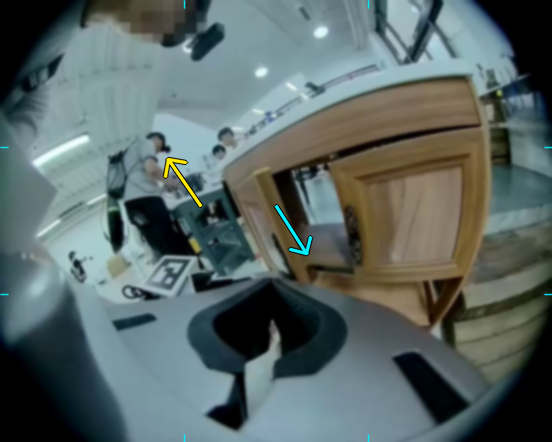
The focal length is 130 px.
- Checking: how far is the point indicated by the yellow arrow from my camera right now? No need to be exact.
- 101 inches
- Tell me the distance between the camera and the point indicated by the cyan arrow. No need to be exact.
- 15 inches
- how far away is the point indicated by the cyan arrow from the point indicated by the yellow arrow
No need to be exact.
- 149 inches
